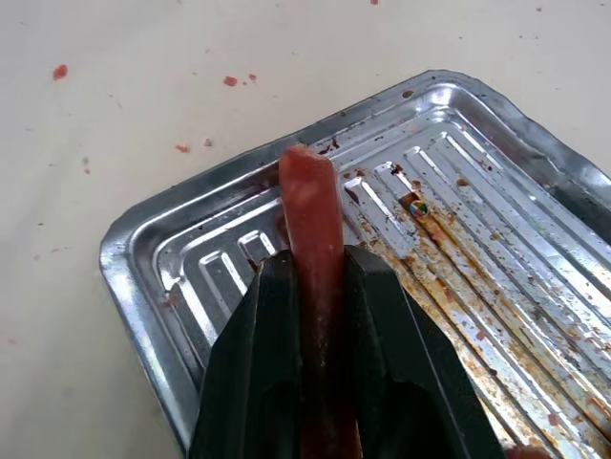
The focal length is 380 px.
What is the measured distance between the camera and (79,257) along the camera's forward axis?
0.10m

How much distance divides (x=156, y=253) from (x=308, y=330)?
4.9 centimetres

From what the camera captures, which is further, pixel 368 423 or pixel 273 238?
pixel 273 238

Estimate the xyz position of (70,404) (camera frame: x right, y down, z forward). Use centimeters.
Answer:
(-5.4, 4.2, 8.8)

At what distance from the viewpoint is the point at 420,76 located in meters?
0.14

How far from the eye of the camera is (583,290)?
106 millimetres

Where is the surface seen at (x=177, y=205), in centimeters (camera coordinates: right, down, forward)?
(-3.5, -0.6, 10.8)

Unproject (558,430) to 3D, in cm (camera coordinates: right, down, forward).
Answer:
(6.3, 4.9, 9.0)

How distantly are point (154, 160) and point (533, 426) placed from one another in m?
0.13

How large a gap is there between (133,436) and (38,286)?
4.9 centimetres

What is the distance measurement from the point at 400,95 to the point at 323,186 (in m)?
0.06

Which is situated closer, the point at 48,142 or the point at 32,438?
the point at 32,438

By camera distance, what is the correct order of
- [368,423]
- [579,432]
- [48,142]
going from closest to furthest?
[368,423], [579,432], [48,142]

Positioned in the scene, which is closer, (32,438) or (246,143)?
(32,438)

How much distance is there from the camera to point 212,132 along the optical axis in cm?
12.8

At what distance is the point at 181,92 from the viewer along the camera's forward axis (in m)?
0.14

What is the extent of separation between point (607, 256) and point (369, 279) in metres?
0.08

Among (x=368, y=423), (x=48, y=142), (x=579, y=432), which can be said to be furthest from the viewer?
(x=48, y=142)

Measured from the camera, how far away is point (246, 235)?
109 millimetres

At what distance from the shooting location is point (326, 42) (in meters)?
0.15

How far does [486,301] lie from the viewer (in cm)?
10.5

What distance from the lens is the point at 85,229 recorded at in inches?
4.32

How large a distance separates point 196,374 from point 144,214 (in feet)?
0.15
